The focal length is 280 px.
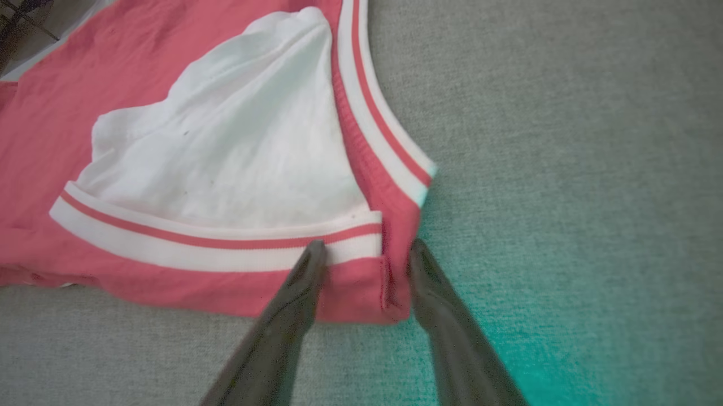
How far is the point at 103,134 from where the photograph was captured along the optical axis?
0.14 meters

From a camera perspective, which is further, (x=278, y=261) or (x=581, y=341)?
(x=278, y=261)

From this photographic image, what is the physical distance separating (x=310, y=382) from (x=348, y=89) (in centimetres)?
12.0

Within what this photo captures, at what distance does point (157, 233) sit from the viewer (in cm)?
12.0

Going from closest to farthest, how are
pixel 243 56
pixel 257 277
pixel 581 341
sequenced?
pixel 581 341
pixel 257 277
pixel 243 56

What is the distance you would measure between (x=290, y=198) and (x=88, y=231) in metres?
0.10

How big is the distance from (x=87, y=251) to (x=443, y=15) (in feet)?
0.65

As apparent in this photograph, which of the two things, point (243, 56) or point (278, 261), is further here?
point (243, 56)

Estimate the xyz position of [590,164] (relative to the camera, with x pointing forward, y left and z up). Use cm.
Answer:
(9.5, -8.0, 2.1)

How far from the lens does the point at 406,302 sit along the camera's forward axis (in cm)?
9.8

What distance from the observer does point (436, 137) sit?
112 millimetres

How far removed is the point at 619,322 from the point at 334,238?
0.315 feet

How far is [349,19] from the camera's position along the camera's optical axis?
135mm

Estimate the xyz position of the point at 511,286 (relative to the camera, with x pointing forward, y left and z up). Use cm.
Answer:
(9.2, -5.0, -2.0)

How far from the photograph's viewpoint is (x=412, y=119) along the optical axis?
11.6 centimetres

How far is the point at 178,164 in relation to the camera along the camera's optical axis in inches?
4.77

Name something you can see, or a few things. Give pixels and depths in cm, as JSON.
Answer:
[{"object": "garment", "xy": [214, 146], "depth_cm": 12.1}]

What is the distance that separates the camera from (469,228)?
0.10 meters
